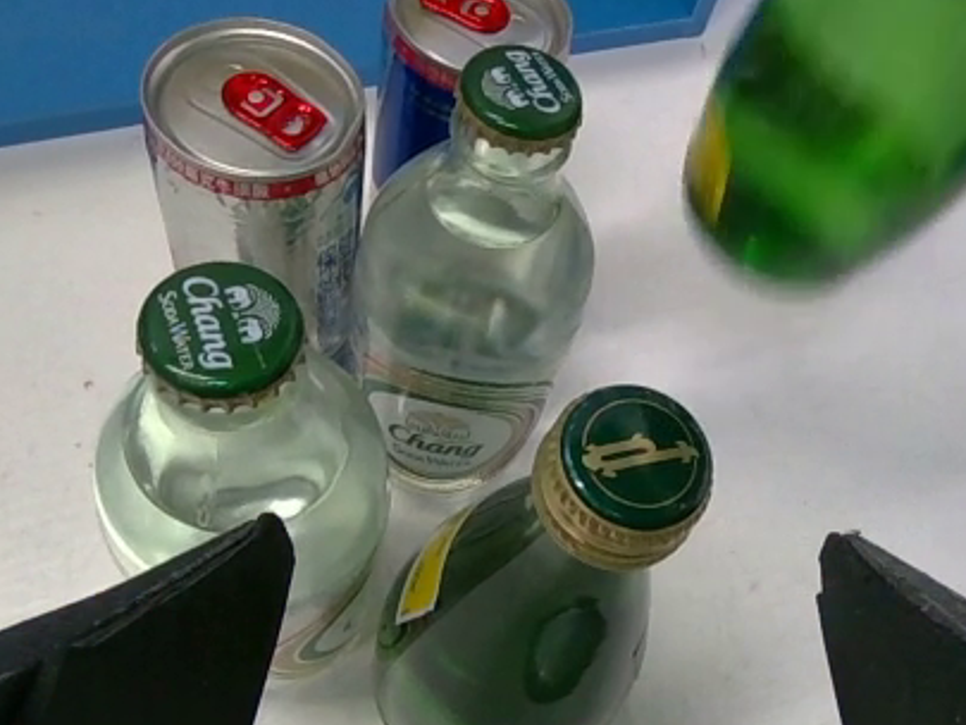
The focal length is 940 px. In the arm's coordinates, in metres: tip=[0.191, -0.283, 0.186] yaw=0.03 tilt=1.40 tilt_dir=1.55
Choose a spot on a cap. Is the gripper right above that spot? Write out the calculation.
Cap: at (626, 466)
Going straight down, the gripper lands at: (550, 548)
Gap right in the picture: about 0.008 m
Gap up in the picture: about 0.010 m
Picture right, in the arm's axes = (cos(yaw), sin(yaw)) = (cos(0.03), sin(0.03)) = (1.000, 0.030)
Picture up, in the arm's axes = (-sin(yaw), cos(yaw)) = (-0.030, 1.000)
Move = gap right * picture right + gap up * picture up = 0.008 * (1.000, 0.030) + 0.010 * (-0.030, 1.000) = (0.008, 0.010) m
New position = tip + move = (0.191, -0.283) + (0.008, 0.010) = (0.199, -0.273) m
Length of the move = sqrt(0.008^2 + 0.010^2) = 0.013 m
Lined up (within 0.02 m)? 0.013 < 0.02, so yes
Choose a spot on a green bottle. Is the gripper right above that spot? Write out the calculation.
Green bottle: at (514, 621)
Going straight down, the gripper lands at: (550, 548)
Gap right in the picture: about 0.005 m, after correcting for the viewing angle (in raw pixels, the point is left of the landing spot)
Gap up in the picture: about 0.004 m
Picture right, in the arm's axes = (cos(yaw), sin(yaw)) = (cos(0.03), sin(0.03)) = (1.000, 0.030)
Picture up, in the arm's axes = (-sin(yaw), cos(yaw)) = (-0.030, 1.000)
Move = gap right * picture right + gap up * picture up = 0.005 * (1.000, 0.030) + 0.004 * (-0.030, 1.000) = (0.005, 0.004) m
New position = tip + move = (0.191, -0.283) + (0.005, 0.004) = (0.196, -0.279) m
Length of the move = sqrt(0.005^2 + 0.004^2) = 0.006 m
Lined up (within 0.02 m)? 0.006 < 0.02, so yes
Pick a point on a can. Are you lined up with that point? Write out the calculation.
Can: at (249, 98)
Going straight down, the gripper lands at: (550, 548)
Gap right in the picture: about -0.069 m
Gap up in the picture: about 0.121 m
Picture right, in the arm's axes = (cos(yaw), sin(yaw)) = (cos(0.03), sin(0.03)) = (1.000, 0.030)
Picture up, in the arm's axes = (-sin(yaw), cos(yaw)) = (-0.030, 1.000)
Move = gap right * picture right + gap up * picture up = -0.069 * (1.000, 0.030) + 0.121 * (-0.030, 1.000) = (-0.073, 0.119) m
New position = tip + move = (0.191, -0.283) + (-0.073, 0.119) = (0.118, -0.164) m
Length of the move = sqrt((-0.073)^2 + 0.119^2) = 0.140 m
Lined up (within 0.02 m)? 0.140 >= 0.02, so no
